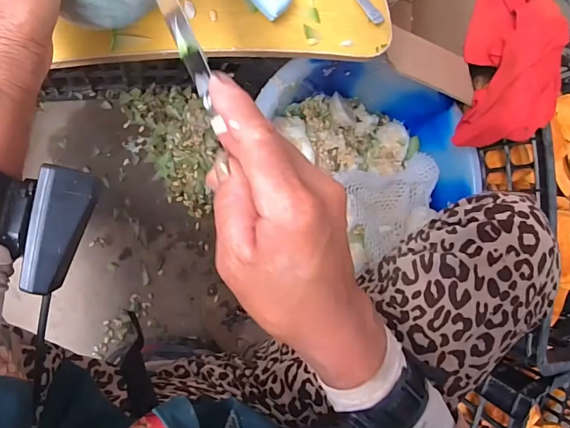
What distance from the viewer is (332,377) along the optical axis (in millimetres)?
227

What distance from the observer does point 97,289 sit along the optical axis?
0.56 m

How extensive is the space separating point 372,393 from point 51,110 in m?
0.55

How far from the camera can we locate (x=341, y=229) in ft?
0.70

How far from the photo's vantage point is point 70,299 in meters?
0.55

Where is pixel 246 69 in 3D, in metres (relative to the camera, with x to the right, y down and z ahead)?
(-0.039, -0.175, 0.510)

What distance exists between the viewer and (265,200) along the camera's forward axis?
19.2 cm

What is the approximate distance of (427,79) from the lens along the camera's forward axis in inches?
19.20

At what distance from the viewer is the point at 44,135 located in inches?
21.20

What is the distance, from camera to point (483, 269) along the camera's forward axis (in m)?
0.29

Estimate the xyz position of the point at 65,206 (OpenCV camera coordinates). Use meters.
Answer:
(-0.109, -0.005, 0.197)

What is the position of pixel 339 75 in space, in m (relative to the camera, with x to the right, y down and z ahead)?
(0.084, -0.189, 0.584)

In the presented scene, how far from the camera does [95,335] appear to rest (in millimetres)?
565
